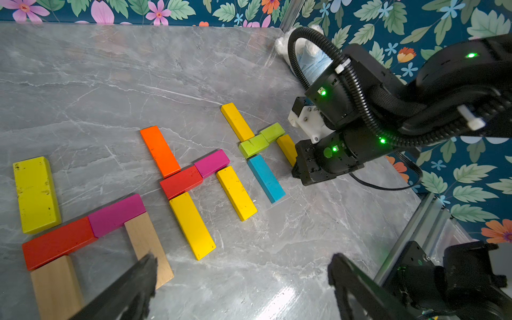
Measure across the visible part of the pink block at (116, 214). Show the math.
True size ≈ 3.0 cm
Edges: (111, 204), (122, 225)
Size in the image = sqrt((122 - 111)^2 + (225 - 204)^2) = 24 px
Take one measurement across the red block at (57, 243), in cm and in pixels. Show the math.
True size ≈ 3.0 cm
Edges: (52, 231), (63, 255)
Size in the image = sqrt((63 - 52)^2 + (255 - 231)^2) = 26 px
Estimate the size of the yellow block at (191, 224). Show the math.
True size ≈ 9.0 cm
Edges: (177, 196), (207, 254)
Size in the image = sqrt((207 - 177)^2 + (254 - 196)^2) = 65 px
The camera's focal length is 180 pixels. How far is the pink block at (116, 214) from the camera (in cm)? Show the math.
Depth = focal length * true size / size in the image = 180 * 3.0 / 24 = 22.5 cm
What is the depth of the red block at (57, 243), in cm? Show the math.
Depth = focal length * true size / size in the image = 180 * 3.0 / 26 = 20.8 cm
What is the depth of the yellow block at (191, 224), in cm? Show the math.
Depth = focal length * true size / size in the image = 180 * 9.0 / 65 = 24.9 cm
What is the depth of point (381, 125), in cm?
18.9
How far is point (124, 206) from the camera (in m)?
0.245
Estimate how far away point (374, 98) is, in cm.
18.2
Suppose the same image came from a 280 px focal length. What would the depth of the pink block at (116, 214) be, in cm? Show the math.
Depth = focal length * true size / size in the image = 280 * 3.0 / 24 = 35.0 cm
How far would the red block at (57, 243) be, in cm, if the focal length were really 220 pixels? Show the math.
Depth = focal length * true size / size in the image = 220 * 3.0 / 26 = 25.4 cm
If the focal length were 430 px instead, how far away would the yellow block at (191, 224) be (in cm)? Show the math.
Depth = focal length * true size / size in the image = 430 * 9.0 / 65 = 59.5 cm
